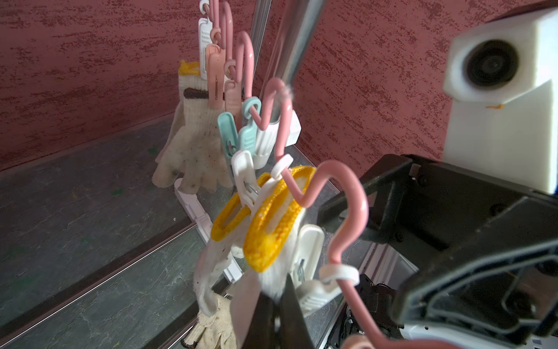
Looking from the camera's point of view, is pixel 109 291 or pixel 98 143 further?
pixel 98 143

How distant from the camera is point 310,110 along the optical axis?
69.3cm

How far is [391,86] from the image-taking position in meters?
0.50

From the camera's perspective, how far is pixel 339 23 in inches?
20.20

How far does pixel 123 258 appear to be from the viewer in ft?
1.35

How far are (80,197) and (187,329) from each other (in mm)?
363

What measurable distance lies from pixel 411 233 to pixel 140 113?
689 millimetres

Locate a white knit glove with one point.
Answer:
[265,236]

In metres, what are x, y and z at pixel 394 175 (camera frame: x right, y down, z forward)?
(0.081, 0.001, 0.134)

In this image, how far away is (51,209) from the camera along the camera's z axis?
1.357 ft

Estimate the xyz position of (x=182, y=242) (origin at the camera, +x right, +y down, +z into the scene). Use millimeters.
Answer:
(-223, 153, 463)

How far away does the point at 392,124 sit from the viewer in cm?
54.0

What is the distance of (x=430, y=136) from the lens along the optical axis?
49.4 cm

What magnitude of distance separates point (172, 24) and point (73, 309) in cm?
58.7

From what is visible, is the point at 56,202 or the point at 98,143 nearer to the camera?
the point at 56,202

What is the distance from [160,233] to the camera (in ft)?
1.50

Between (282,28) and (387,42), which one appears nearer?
(282,28)

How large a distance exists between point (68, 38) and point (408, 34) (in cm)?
68.3
